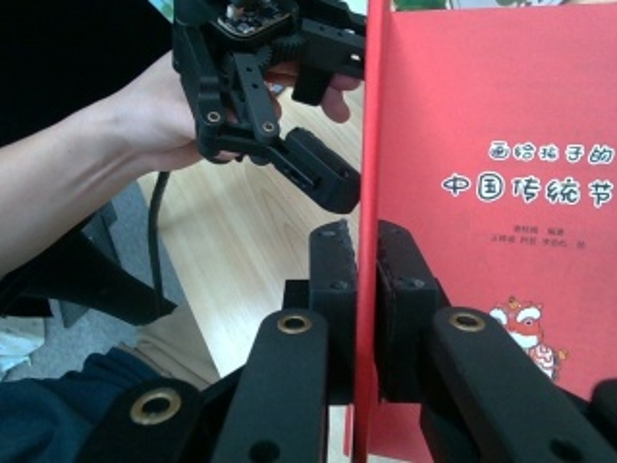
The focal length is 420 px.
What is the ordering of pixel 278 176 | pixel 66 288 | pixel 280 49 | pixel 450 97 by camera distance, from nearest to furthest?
pixel 450 97 < pixel 280 49 < pixel 278 176 < pixel 66 288

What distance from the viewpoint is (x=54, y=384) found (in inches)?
14.81

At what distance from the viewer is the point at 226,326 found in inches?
15.36

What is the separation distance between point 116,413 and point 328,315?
0.124 ft

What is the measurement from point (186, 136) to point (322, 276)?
188 mm

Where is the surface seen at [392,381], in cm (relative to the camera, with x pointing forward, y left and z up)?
(7.9, -1.6, -2.9)

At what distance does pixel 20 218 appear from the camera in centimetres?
29.3

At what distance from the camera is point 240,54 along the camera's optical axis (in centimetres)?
19.1

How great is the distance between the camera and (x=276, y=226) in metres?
0.40

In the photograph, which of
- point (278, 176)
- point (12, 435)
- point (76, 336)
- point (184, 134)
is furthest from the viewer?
point (76, 336)

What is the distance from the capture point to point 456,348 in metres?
0.06

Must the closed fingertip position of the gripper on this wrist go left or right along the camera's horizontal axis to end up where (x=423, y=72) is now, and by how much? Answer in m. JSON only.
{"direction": "right", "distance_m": 0.032}

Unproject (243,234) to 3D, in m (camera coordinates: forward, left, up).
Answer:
(0.414, 0.063, -0.003)

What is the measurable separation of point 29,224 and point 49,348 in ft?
4.75

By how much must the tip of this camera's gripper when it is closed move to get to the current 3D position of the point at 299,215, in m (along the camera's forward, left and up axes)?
(0.279, 0.020, 0.022)

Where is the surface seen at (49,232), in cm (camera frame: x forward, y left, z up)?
(31.1, 19.0, -0.1)

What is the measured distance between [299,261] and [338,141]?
119 mm

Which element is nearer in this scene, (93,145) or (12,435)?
(93,145)

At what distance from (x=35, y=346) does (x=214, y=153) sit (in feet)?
5.48

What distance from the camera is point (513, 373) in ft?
0.19

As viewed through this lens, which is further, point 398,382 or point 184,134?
point 184,134

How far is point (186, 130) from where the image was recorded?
236mm

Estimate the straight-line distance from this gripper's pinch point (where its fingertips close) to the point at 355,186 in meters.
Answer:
0.07

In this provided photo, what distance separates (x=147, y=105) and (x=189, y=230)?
0.737 feet

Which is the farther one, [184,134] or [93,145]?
[93,145]

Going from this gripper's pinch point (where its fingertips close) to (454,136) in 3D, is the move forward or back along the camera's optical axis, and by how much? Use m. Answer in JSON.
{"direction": "forward", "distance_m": 0.054}

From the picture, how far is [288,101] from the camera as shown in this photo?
445mm
